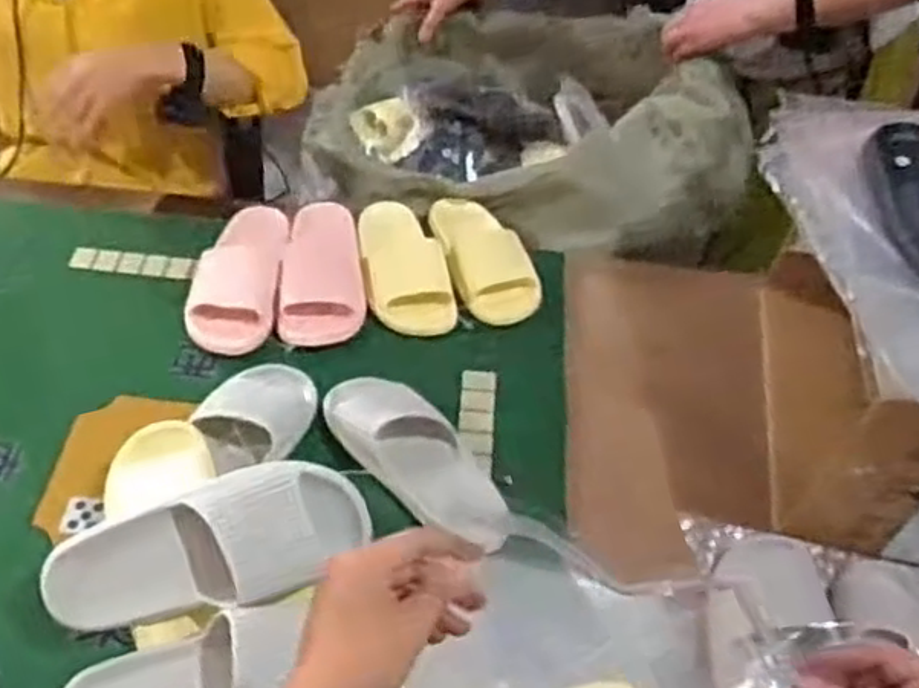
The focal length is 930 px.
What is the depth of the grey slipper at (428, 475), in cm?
97.0
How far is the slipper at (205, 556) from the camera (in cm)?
83.4
